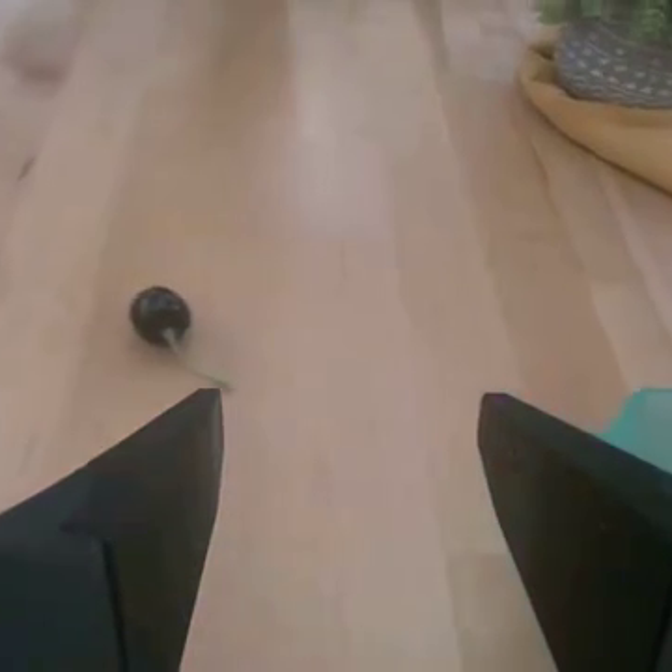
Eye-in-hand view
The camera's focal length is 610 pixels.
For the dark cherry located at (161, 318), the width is 0.024 meters.
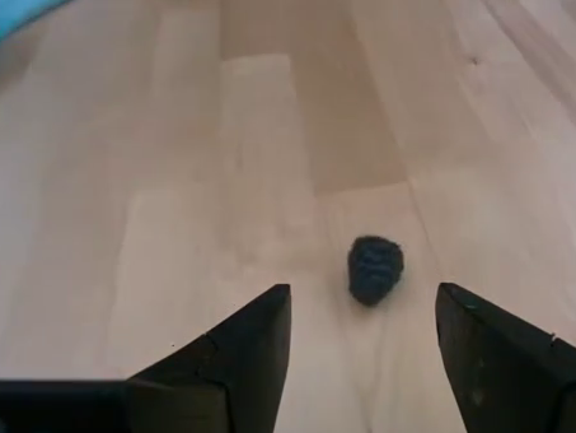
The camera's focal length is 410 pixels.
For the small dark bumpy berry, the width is 0.020 meters.
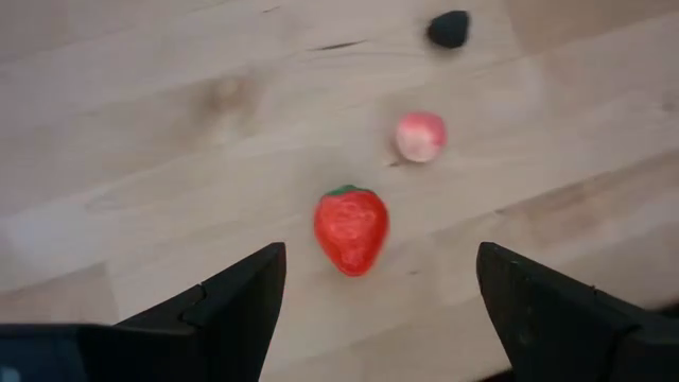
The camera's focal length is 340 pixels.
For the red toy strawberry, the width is 0.039 meters.
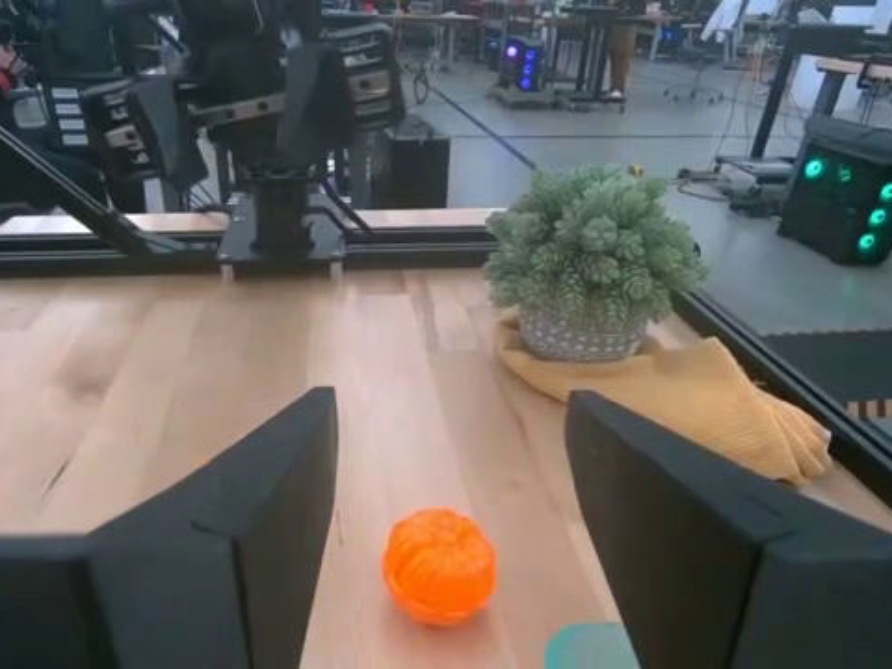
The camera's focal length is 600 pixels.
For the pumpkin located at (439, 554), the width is 0.050 meters.
